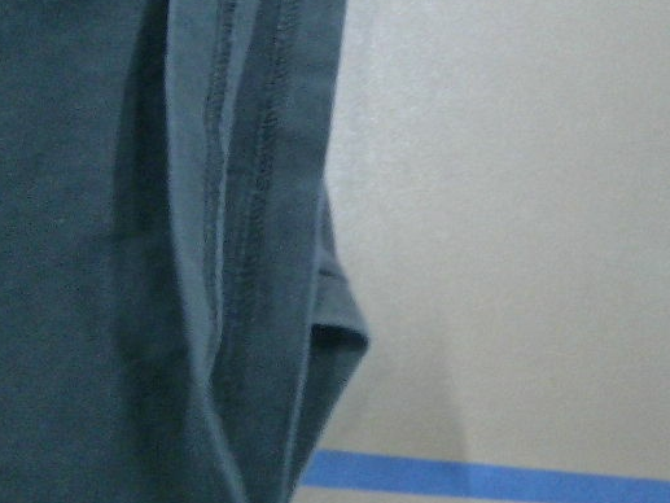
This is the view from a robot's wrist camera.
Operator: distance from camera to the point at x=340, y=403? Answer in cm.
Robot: 17.4cm
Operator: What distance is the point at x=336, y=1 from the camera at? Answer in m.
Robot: 0.200m
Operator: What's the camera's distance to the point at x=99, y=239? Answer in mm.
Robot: 160mm
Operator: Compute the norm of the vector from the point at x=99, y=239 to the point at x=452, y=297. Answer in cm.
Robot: 10.7cm
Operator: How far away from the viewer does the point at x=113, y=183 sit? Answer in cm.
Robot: 16.4cm
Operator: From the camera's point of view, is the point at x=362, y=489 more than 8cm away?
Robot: yes
